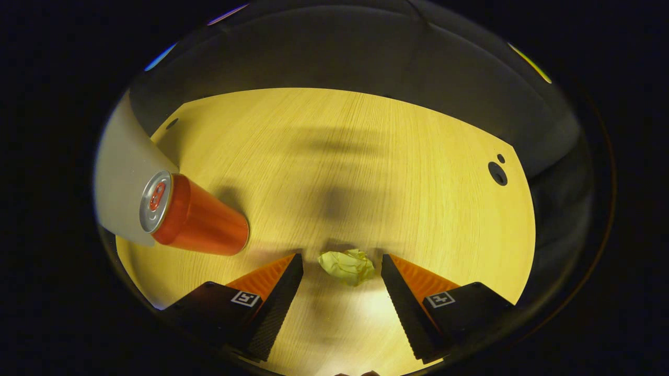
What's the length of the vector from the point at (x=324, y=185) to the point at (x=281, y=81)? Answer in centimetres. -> That's roughly 33.0 cm.
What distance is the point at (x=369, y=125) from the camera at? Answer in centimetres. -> Around 22.6 cm.
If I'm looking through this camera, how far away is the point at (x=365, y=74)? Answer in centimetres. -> About 24.9 cm.
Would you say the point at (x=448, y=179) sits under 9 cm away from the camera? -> no
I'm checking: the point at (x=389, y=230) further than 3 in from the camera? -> yes
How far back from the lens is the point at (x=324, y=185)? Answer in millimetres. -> Roughly 184 mm.
